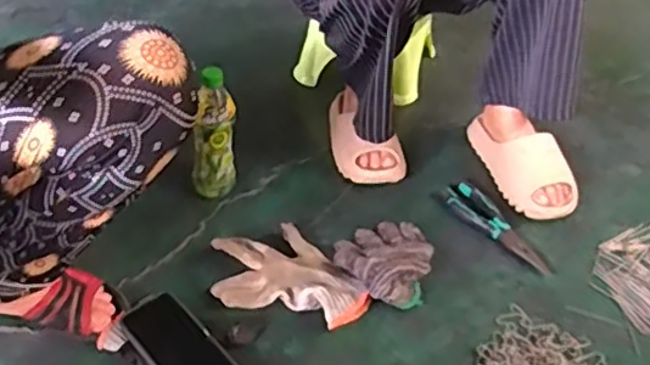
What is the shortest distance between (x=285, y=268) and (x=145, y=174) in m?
0.30

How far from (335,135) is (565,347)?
472mm

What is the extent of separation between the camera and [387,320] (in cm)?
97.5

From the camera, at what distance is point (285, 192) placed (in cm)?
114.3

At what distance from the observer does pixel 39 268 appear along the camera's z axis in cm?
83.9

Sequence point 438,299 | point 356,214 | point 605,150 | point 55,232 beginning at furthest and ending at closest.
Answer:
1. point 605,150
2. point 356,214
3. point 438,299
4. point 55,232

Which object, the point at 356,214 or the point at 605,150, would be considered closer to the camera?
the point at 356,214

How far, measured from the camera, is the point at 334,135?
3.943 feet

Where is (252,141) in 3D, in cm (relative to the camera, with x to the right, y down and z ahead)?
(-12.2, -6.8, 119.6)

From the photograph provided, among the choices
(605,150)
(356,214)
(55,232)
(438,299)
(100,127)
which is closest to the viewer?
(100,127)

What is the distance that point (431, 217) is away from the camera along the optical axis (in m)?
1.12

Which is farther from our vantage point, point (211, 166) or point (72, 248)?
point (211, 166)

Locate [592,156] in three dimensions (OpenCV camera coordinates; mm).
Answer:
(442, -45, 1245)

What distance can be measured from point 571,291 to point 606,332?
0.224 feet

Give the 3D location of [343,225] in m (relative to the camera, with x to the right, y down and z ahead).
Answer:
(0.027, 0.065, 1.099)

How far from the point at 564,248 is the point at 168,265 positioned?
574 millimetres

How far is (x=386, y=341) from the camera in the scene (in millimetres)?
949

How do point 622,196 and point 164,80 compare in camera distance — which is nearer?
point 164,80

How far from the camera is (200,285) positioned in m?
0.98

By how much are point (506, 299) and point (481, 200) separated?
0.583 feet

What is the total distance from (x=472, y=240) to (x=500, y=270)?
6.5cm

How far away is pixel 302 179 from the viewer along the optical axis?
1.17 m

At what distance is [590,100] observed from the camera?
4.391 ft
